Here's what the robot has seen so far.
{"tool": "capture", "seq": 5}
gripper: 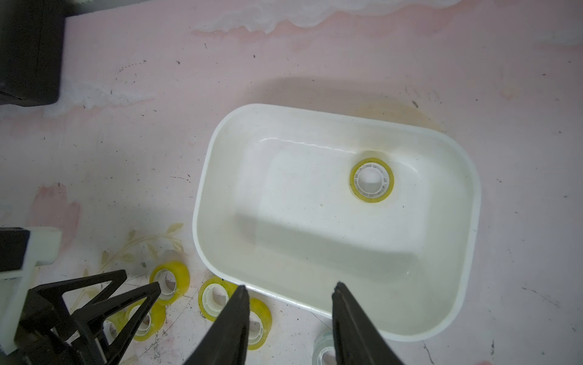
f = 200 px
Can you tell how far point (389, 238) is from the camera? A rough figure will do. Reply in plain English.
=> It's about 0.23 m away.
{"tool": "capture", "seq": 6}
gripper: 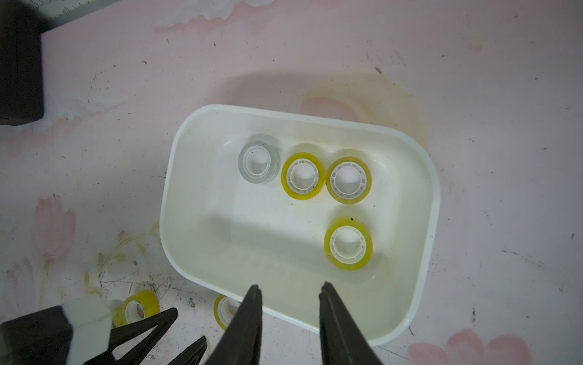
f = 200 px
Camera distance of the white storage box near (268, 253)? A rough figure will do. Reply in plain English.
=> The depth is 0.25 m.
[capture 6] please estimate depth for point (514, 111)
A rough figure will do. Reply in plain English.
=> The camera is 0.20 m from point (514, 111).
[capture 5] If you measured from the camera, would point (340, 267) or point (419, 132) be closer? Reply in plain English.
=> Point (419, 132) is in front.
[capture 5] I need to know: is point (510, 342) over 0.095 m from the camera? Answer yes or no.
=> Yes.
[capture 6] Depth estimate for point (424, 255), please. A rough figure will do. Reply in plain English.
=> I'd estimate 0.15 m.
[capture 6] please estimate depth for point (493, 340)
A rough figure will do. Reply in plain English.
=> It's 0.19 m away.
